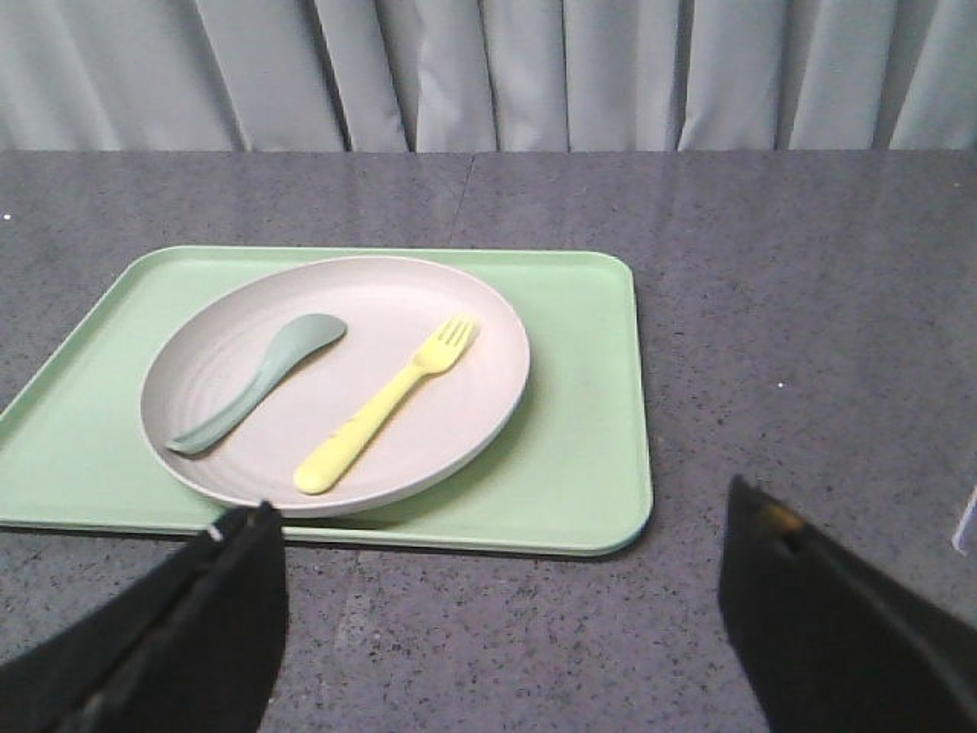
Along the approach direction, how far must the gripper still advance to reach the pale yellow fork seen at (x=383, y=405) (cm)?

The pale yellow fork seen at (x=383, y=405) is 30.4 centimeters ahead.

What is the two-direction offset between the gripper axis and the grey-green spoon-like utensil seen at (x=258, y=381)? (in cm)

The in-plane displacement from the gripper axis to the grey-green spoon-like utensil seen at (x=258, y=381) amounts to 14.4 centimeters left and 11.1 centimeters down.

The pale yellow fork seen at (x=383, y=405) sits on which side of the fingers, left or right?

From what I can see, left.

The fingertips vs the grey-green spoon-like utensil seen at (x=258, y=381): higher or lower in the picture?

The fingertips are lower in the picture.

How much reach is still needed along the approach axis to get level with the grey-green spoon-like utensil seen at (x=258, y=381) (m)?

Still 0.329 meters.

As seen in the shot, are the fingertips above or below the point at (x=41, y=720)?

In the shot, the fingertips are above the point at (x=41, y=720).

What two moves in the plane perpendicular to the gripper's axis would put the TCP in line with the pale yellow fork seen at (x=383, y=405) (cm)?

Aligning the claw with the pale yellow fork seen at (x=383, y=405) in the gripper's own frame takes 6.4 centimeters left and 11.5 centimeters down.

